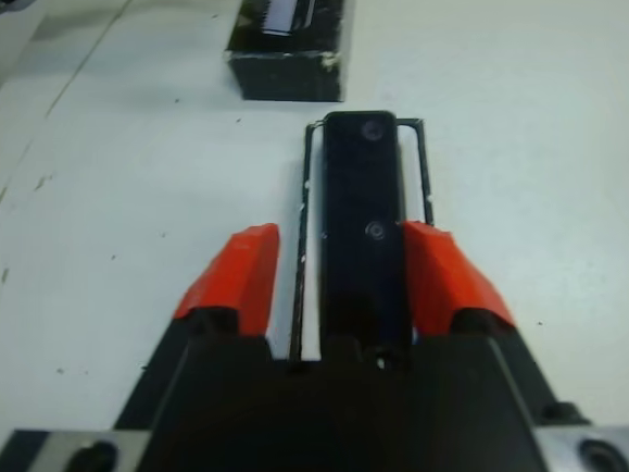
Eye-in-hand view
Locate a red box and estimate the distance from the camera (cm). The camera can't see the red box from here.
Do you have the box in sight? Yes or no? Yes.
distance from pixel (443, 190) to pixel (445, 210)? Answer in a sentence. From pixel (443, 190) to pixel (445, 210) it is 1.0 centimetres.
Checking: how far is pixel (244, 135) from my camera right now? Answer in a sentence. The distance between the camera and pixel (244, 135) comes out to 16.7 centimetres.
